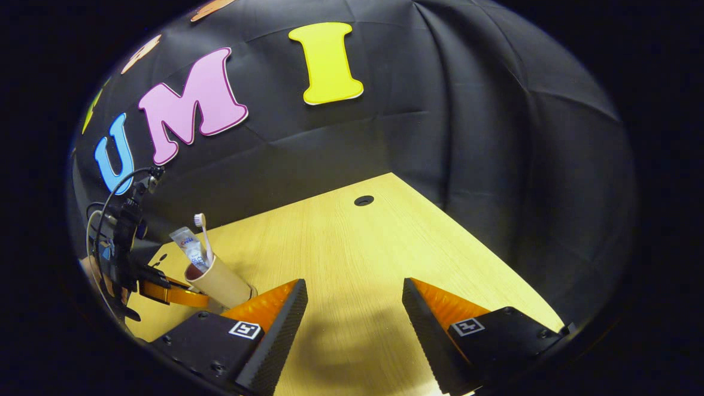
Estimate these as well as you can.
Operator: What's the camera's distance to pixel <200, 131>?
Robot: 37.6cm.
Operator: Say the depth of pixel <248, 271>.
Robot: 33.4cm.
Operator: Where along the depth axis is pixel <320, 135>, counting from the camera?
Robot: 50.9cm.
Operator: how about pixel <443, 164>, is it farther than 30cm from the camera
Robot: Yes.
